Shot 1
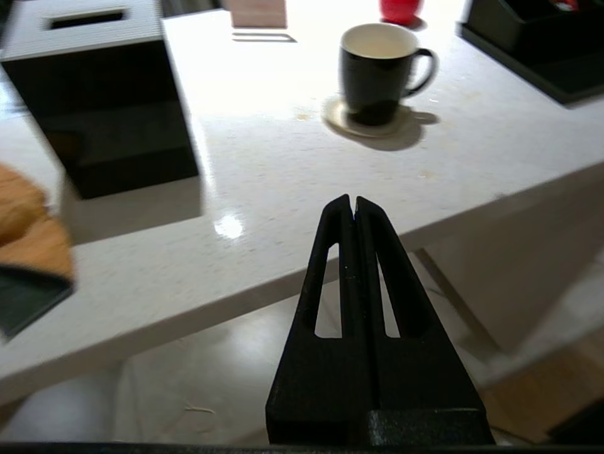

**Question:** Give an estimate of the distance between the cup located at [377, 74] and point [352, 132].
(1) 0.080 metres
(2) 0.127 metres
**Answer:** (1)

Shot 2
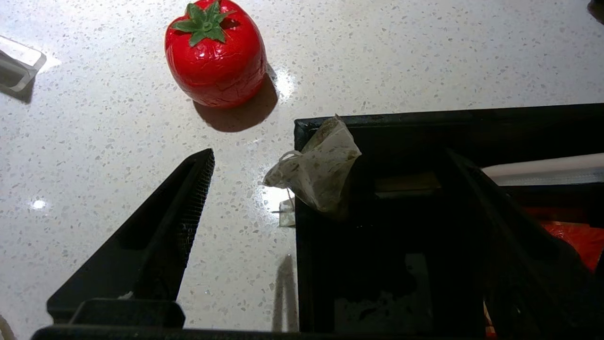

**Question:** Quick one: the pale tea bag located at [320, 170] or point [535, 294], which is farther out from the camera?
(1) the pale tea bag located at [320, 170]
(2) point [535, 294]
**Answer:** (1)

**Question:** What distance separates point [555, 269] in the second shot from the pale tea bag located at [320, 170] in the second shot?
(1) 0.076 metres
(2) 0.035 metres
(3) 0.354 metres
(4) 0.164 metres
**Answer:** (1)

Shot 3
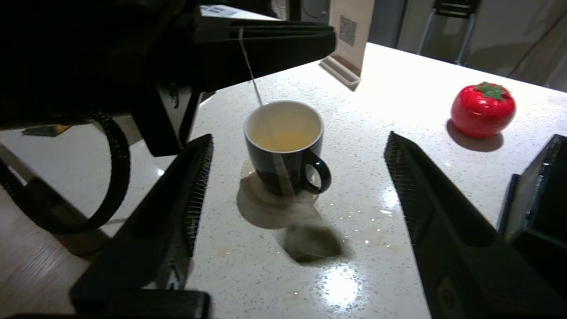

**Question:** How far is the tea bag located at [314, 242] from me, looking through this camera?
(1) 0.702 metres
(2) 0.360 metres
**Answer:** (2)

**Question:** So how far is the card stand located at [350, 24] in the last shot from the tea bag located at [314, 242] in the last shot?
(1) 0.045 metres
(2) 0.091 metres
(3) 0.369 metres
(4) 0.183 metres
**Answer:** (3)

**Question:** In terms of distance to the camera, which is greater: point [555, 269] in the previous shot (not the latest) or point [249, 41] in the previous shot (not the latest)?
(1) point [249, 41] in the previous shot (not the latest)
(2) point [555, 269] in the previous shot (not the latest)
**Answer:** (1)

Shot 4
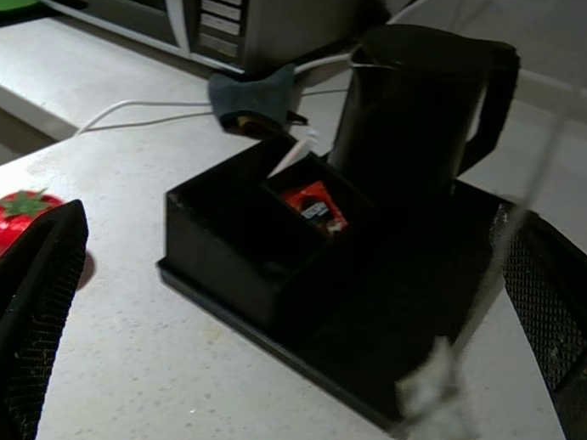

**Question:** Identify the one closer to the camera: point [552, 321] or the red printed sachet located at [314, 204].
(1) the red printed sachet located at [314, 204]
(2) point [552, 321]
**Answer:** (2)

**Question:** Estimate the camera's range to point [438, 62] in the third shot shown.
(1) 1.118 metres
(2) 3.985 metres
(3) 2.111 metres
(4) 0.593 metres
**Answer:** (4)

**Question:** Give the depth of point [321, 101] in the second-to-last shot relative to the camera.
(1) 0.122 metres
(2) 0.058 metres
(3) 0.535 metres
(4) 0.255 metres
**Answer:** (3)

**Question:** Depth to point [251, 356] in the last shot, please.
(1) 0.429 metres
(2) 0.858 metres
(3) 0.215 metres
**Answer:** (1)

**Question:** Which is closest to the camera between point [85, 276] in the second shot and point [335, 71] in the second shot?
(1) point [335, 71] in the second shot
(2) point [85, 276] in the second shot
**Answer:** (2)

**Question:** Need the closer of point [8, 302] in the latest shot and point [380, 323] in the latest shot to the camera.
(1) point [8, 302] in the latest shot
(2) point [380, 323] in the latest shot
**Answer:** (1)

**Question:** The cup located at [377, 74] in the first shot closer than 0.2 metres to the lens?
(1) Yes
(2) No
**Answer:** (2)

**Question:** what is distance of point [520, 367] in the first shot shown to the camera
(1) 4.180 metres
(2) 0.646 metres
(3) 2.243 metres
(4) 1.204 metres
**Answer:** (4)

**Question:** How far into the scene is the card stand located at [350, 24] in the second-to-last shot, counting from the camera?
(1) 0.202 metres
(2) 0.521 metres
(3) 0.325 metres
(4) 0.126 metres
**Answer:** (2)

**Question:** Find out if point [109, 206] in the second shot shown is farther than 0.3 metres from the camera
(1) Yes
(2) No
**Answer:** (2)

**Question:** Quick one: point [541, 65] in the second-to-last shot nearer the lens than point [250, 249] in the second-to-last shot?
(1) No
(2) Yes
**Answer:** (1)

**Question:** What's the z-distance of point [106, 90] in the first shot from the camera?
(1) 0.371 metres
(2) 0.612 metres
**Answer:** (1)

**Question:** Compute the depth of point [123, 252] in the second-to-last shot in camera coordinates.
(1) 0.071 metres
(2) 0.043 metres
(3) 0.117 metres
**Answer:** (1)

